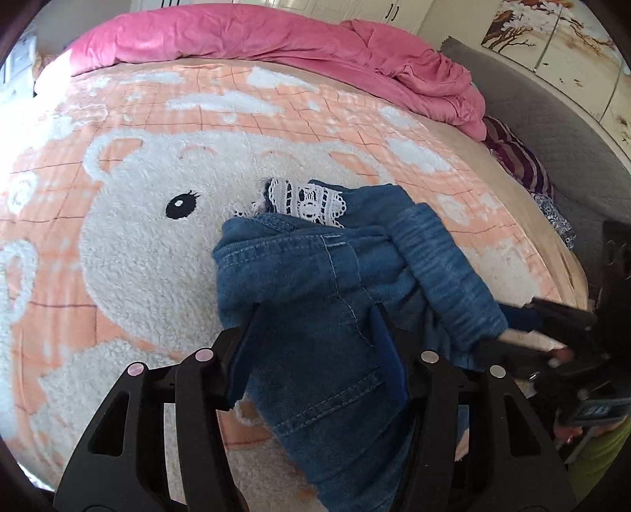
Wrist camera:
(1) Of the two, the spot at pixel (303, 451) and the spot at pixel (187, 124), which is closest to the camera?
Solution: spot at pixel (303, 451)
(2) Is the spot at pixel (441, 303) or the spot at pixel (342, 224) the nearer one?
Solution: spot at pixel (441, 303)
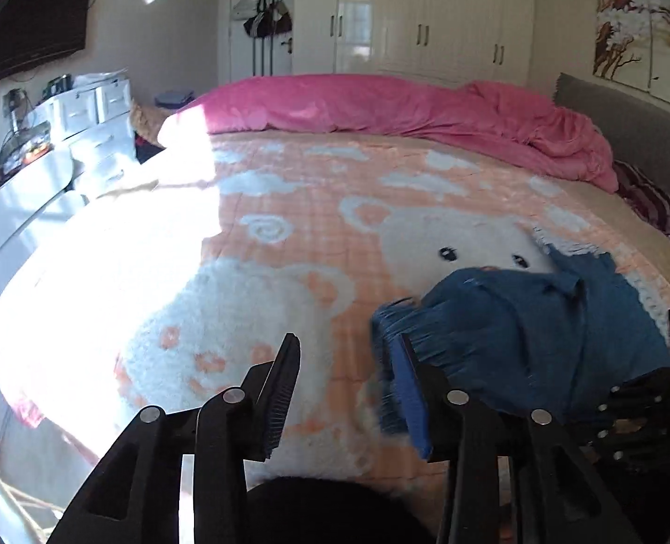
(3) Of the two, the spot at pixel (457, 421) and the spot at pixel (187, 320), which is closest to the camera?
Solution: spot at pixel (457, 421)
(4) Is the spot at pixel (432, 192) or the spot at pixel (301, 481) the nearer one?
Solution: spot at pixel (301, 481)
